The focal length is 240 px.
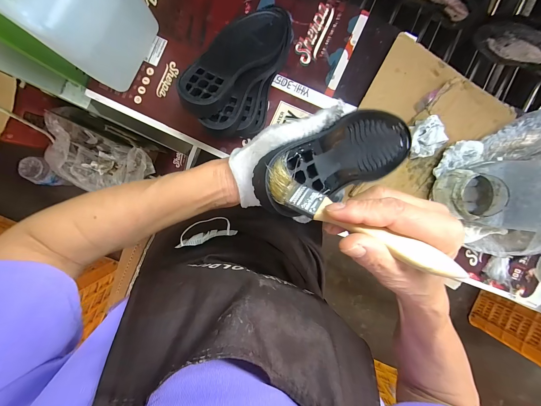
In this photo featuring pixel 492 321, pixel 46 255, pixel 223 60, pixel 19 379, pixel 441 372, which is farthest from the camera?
pixel 492 321

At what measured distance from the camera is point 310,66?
0.403m

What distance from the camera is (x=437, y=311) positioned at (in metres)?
0.201

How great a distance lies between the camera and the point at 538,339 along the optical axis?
987 millimetres

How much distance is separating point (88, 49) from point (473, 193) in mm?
587

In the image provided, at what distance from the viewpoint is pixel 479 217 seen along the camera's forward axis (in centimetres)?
35.4

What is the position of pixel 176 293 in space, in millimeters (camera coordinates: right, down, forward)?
(-79, 76, 198)

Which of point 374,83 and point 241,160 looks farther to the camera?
point 374,83

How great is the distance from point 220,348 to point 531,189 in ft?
1.468

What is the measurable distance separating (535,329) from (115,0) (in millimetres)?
1686

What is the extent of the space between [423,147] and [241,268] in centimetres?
35.0

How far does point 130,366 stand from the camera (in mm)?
148

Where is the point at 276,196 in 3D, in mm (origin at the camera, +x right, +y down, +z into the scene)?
(5, -5, 183)

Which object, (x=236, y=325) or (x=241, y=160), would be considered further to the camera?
(x=241, y=160)

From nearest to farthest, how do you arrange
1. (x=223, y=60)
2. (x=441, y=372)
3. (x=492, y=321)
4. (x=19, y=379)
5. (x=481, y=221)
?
1. (x=19, y=379)
2. (x=441, y=372)
3. (x=223, y=60)
4. (x=481, y=221)
5. (x=492, y=321)

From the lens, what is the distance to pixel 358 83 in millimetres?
397

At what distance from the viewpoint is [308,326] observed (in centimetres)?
19.3

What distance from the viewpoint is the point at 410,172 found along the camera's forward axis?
40.0 centimetres

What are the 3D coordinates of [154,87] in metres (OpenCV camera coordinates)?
(-0.194, -0.192, 0.392)

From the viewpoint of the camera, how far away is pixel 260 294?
189 millimetres

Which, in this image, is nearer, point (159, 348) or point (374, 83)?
point (159, 348)

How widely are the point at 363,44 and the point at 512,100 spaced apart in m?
0.603

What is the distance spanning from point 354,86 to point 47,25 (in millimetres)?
401
